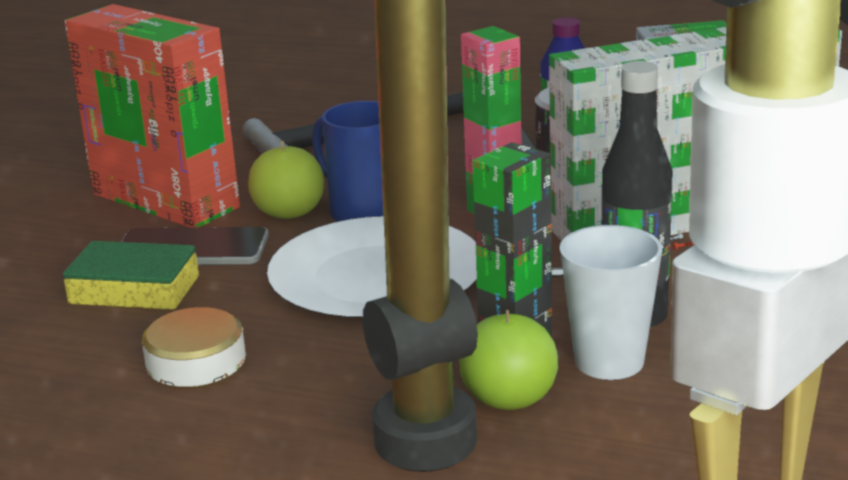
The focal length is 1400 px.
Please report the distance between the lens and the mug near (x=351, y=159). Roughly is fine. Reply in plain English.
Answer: About 1.4 m from the camera.
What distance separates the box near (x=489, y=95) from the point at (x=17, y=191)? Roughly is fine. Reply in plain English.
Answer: I'd say 0.6 m.
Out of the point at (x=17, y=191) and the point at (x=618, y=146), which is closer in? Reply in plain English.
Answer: That's the point at (x=618, y=146).
